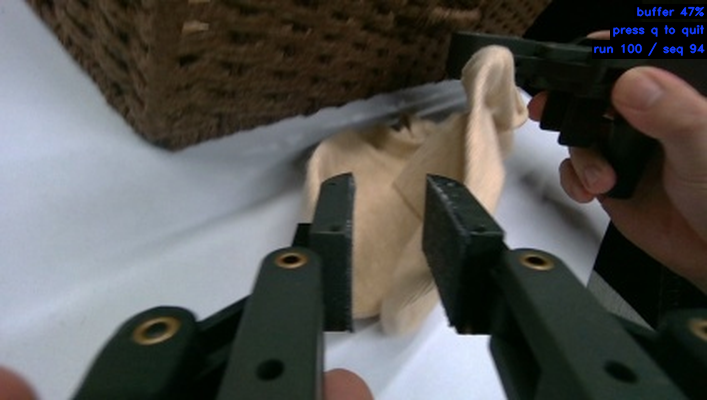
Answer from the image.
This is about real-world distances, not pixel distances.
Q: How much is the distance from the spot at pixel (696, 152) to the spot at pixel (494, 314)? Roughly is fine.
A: 164 millimetres
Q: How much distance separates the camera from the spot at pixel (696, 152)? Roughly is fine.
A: 165 millimetres
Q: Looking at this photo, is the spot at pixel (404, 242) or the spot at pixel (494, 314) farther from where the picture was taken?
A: the spot at pixel (404, 242)
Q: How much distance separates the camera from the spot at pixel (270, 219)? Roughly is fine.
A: 147 millimetres
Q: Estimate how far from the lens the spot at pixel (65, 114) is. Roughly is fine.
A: 136 millimetres
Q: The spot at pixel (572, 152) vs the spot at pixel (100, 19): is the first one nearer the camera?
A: no
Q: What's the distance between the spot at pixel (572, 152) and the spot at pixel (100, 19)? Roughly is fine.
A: 255 millimetres
